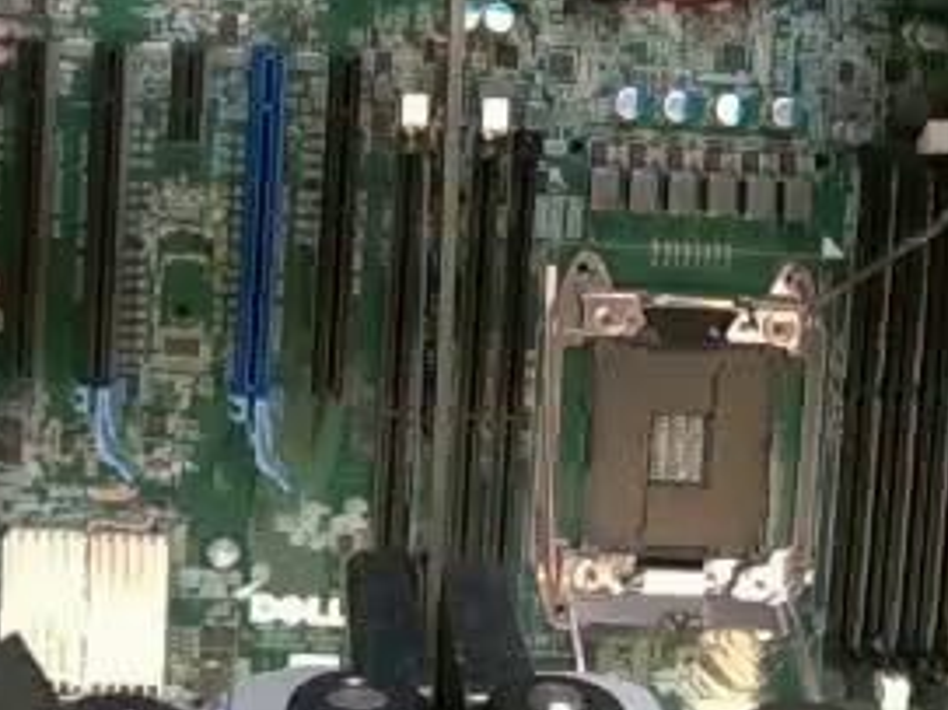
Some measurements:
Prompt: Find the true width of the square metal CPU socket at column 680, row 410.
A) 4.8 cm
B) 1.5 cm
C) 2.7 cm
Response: A

